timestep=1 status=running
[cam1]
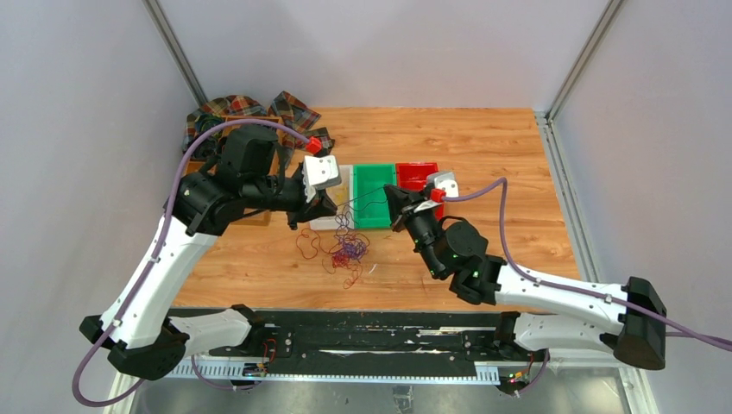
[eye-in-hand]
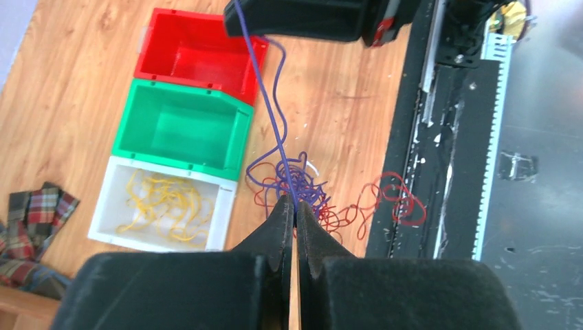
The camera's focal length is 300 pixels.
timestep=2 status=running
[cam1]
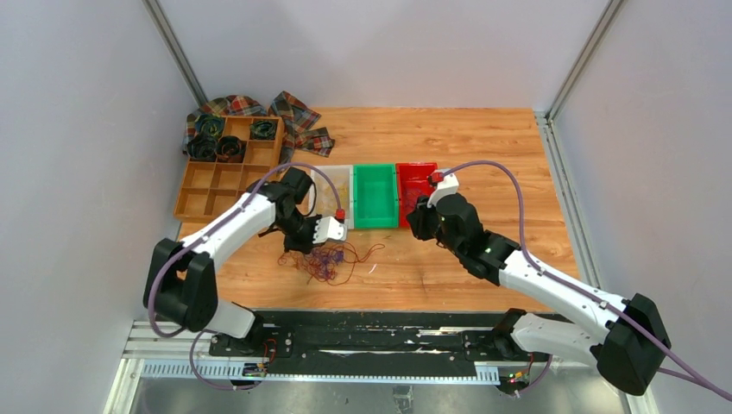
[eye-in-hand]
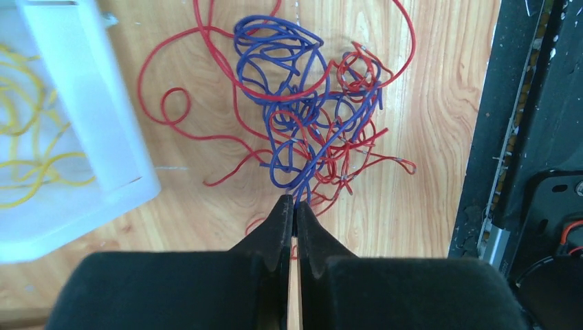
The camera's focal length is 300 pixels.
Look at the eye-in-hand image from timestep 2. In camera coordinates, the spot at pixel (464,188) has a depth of 24.4 centimeters.
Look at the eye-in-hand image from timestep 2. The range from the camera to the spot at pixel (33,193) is 17.6 centimeters.
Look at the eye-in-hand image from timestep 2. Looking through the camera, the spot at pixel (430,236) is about 24.3 centimeters away.
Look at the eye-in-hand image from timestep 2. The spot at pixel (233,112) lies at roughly 19.1 centimeters from the camera.
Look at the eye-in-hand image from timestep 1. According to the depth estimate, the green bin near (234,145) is 45.4 centimeters from the camera.
